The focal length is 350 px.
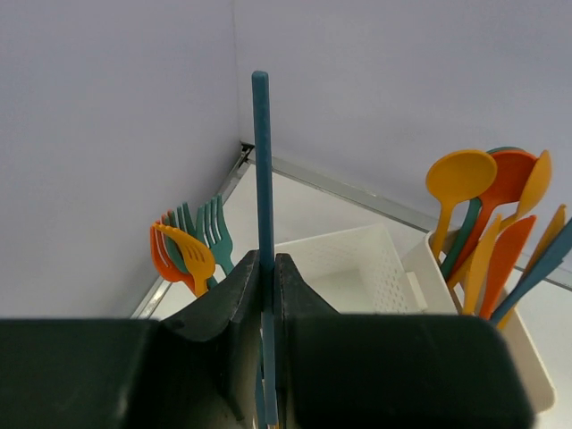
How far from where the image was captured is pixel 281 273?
112 millimetres

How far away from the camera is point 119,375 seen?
35 millimetres

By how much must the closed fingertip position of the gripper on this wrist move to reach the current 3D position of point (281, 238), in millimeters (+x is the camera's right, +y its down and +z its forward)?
(5, 4, 259)

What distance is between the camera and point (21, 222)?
21.4cm

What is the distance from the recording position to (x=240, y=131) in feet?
1.557

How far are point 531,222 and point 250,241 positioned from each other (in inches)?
10.93

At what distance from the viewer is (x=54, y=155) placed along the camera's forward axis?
0.718ft

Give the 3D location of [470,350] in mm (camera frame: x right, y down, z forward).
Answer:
(17, 12, 32)

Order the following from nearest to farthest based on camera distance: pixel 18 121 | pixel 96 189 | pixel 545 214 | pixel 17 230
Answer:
1. pixel 18 121
2. pixel 17 230
3. pixel 96 189
4. pixel 545 214

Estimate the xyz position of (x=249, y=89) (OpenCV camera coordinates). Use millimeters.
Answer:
(-39, -153, 411)

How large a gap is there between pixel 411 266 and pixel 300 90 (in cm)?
22.3

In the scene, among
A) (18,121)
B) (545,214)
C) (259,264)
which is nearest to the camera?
(259,264)

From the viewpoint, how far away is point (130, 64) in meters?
0.247

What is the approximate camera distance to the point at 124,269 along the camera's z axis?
0.342 m

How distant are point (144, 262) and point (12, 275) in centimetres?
15.0

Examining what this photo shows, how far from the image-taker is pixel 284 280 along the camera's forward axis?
0.346 ft

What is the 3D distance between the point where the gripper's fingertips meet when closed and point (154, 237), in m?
0.071

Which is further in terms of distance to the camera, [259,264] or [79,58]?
[79,58]

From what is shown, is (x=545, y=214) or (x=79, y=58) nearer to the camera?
(x=79, y=58)

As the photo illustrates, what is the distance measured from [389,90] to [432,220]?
0.603 ft

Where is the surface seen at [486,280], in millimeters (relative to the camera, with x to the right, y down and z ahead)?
(126, 37, 214)

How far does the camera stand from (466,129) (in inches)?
12.99

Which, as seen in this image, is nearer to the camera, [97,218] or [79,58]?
[79,58]

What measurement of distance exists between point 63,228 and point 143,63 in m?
0.134

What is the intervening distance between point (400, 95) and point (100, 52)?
0.255 metres

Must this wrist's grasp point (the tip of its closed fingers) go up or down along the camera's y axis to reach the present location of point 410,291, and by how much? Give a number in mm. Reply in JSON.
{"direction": "down", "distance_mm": 38}

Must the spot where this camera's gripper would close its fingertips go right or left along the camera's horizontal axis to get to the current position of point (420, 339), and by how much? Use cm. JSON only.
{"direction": "right", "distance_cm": 1.8}
